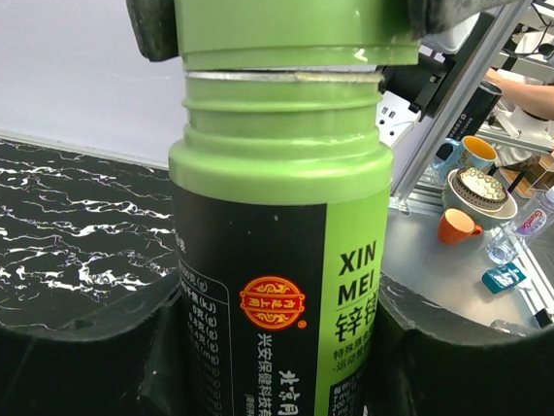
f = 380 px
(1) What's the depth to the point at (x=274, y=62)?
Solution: Roughly 6.2cm
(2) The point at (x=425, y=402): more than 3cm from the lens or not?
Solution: Yep
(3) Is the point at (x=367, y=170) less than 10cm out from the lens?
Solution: Yep
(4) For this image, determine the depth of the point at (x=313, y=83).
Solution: Roughly 6.3cm
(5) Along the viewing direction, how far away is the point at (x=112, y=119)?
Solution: Roughly 72.4cm
